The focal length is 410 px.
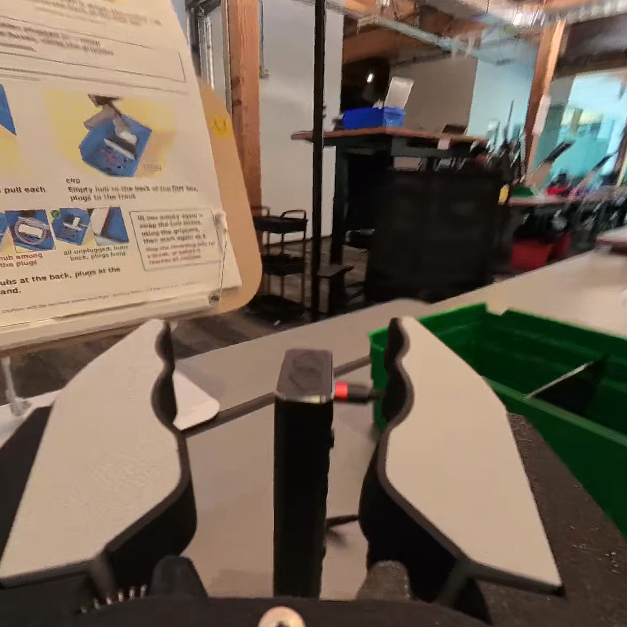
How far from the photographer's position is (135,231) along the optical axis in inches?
13.98

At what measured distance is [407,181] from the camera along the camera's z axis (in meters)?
1.711

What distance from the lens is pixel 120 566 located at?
0.192 feet

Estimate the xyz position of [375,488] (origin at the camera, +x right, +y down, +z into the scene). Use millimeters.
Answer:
(11, 33, 75)

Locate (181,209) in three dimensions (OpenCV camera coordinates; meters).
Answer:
(-0.126, -0.096, 0.387)

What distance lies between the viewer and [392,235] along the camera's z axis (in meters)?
1.734

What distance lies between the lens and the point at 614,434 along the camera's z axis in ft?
0.851

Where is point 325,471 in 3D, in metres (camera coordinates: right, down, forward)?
(0.004, 0.068, 0.170)

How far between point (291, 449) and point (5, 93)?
13.39 inches

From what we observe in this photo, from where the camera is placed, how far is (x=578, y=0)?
16.518 feet

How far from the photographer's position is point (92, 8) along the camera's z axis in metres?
0.361

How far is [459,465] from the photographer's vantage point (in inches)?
3.02

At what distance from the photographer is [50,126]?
321 mm

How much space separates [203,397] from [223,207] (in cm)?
21.5
